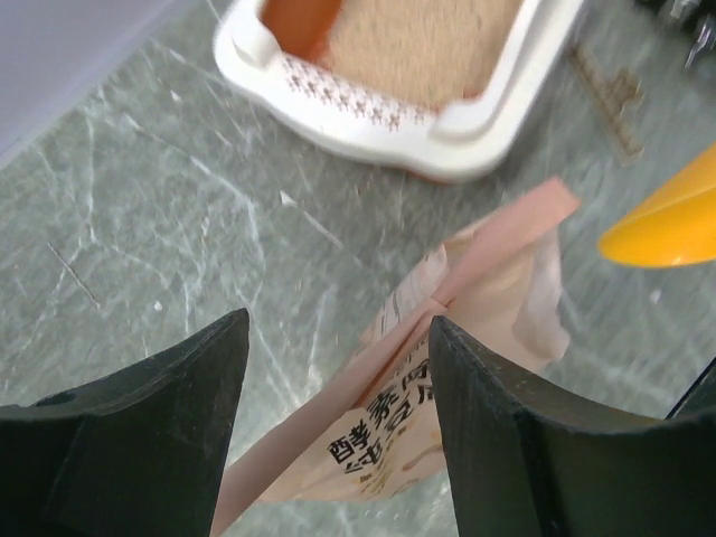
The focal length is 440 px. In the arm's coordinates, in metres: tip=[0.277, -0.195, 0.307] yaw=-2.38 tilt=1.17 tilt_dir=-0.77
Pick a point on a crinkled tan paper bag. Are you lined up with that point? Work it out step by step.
Crinkled tan paper bag: pixel (364, 441)
Going straight down, the gripper lands at: (374, 375)
Error right in the image ≈ 0.002 m
Error up in the image ≈ -0.045 m
Image right, in the arm's axes = (cos(yaw), sin(yaw)) = (cos(-2.38), sin(-2.38)) = (-0.724, -0.690)
Image up, in the arm's axes = (-sin(yaw), cos(yaw)) = (0.690, -0.724)
Move = error right * image right + error up * image up = 0.002 * (-0.724, -0.690) + (-0.045) * (0.690, -0.724) = (-0.032, 0.031) m
Goal = tip + move = (0.277, -0.195) + (-0.032, 0.031) = (0.245, -0.164) m
Length of the move = sqrt((-0.032)^2 + 0.031^2) = 0.045 m
Lined up (within 0.02 m)? 0.045 >= 0.02, so no
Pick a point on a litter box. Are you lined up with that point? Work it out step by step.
Litter box: pixel (453, 144)
Going straight down, the gripper lands at: (374, 375)
Error right in the image ≈ 0.067 m
Error up in the image ≈ 0.175 m
Image right, in the arm's axes = (cos(yaw), sin(yaw)) = (cos(-2.38), sin(-2.38)) = (-0.724, -0.690)
Image up, in the arm's axes = (-sin(yaw), cos(yaw)) = (0.690, -0.724)
Move = error right * image right + error up * image up = 0.067 * (-0.724, -0.690) + 0.175 * (0.690, -0.724) = (0.072, -0.173) m
Goal = tip + move = (0.277, -0.195) + (0.072, -0.173) = (0.349, -0.368) m
Length of the move = sqrt(0.072^2 + (-0.173)^2) = 0.187 m
Lined up (within 0.02 m)? 0.187 >= 0.02, so no
